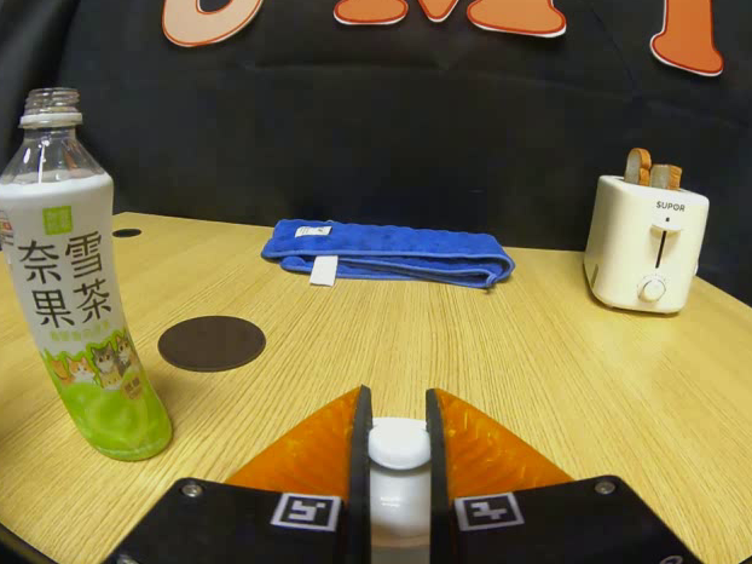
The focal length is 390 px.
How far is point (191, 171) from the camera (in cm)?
67.0
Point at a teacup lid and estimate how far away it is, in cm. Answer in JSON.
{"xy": [398, 442], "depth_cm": 10.7}
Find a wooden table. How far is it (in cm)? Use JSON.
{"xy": [583, 385], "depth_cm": 26.1}
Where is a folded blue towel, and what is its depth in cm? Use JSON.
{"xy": [386, 252], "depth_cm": 52.2}
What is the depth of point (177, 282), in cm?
41.9
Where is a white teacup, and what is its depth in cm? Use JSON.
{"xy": [398, 518], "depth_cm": 7.5}
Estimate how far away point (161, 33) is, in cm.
56.8
